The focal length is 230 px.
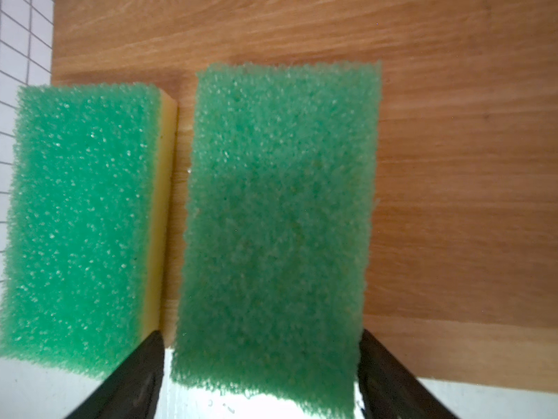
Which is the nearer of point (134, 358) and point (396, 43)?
point (134, 358)

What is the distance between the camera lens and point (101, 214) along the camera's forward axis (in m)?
0.093

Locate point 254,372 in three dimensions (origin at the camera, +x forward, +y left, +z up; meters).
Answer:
(0.081, 0.009, -0.053)

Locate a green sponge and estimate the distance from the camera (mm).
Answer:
(278, 203), 83 mm

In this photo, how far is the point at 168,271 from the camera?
4.36 inches

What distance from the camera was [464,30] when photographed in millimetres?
102

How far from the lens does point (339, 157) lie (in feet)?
0.272

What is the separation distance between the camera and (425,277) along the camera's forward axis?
3.98 inches

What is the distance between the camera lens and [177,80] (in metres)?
0.111

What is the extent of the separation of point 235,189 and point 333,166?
0.036 meters

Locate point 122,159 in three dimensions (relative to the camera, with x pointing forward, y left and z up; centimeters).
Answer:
(9.2, 6.6, 2.0)

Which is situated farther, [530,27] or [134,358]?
[530,27]

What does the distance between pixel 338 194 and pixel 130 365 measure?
86 mm

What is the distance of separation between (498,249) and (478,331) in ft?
0.100

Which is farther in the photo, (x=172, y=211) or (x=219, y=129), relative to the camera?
(x=172, y=211)

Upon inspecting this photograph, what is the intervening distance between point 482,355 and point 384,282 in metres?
0.043

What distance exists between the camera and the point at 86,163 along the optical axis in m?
0.093

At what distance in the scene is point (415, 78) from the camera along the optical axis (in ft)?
0.338
